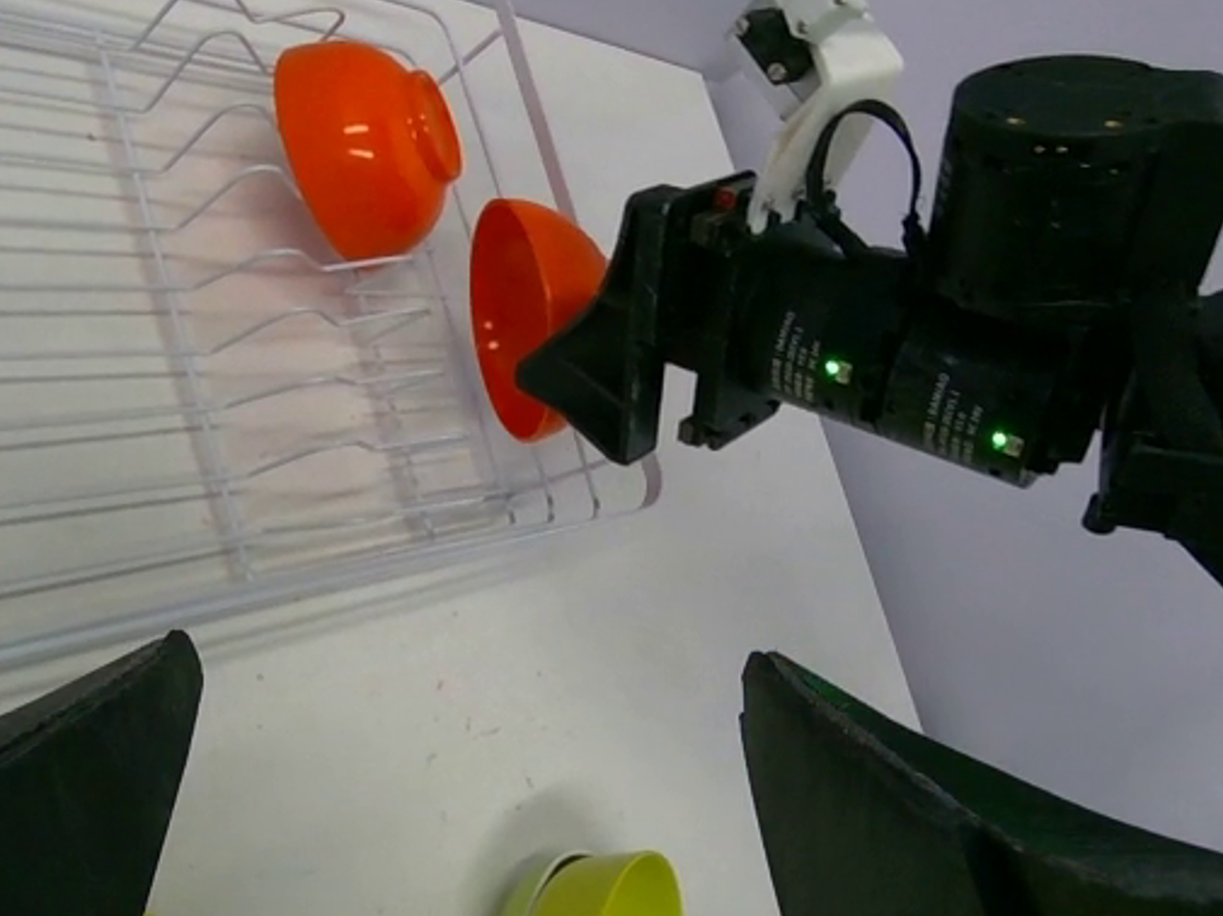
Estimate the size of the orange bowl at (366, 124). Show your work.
True span ≈ 9.6 cm
Edges: (341, 43), (403, 249)
Apparent span = √((403 - 341)² + (249 - 43)²) = 215 px
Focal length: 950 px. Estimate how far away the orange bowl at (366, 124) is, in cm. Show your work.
Depth = focal length × true span / apparent span = 950 × 9.6 / 215 = 42.4 cm
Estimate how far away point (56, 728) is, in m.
0.105
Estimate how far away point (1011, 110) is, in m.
0.240
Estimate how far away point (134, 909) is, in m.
0.127
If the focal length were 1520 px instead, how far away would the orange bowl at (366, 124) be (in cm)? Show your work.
Depth = focal length × true span / apparent span = 1520 × 9.6 / 215 = 67.9 cm
